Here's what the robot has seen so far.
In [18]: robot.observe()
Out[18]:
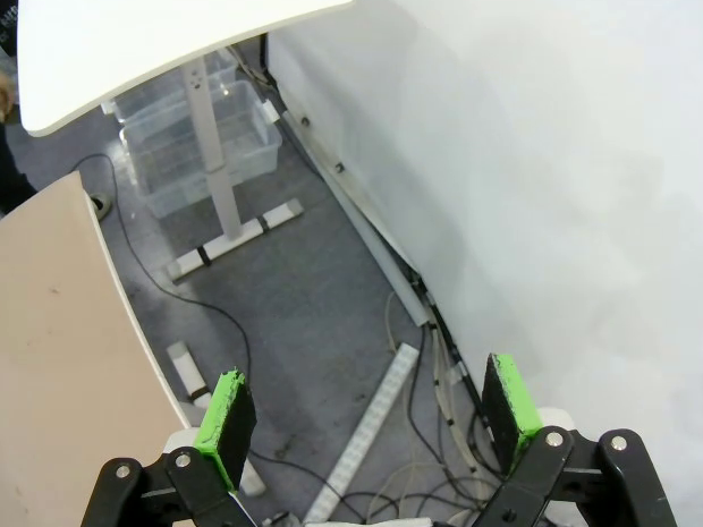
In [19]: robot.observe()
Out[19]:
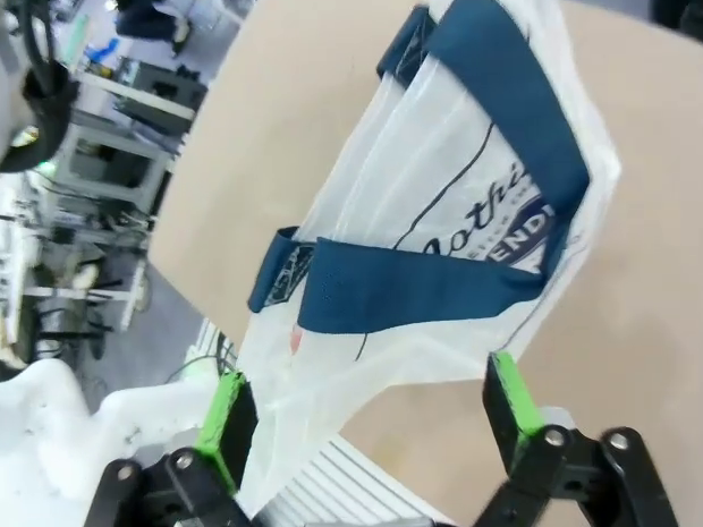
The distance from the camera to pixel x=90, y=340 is 2753 mm.
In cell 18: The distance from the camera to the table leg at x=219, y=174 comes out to 950 mm.
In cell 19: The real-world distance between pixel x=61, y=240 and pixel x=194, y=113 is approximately 1105 mm.
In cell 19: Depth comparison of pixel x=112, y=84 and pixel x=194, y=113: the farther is pixel x=194, y=113.
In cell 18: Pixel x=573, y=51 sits 509 mm from the camera.
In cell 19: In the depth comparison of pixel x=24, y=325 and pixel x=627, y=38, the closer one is pixel x=627, y=38.
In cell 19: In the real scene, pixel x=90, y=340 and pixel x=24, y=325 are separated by 588 mm, point to point.
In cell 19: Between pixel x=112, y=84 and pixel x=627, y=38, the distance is 2294 mm.
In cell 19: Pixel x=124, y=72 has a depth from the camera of 2021 mm.
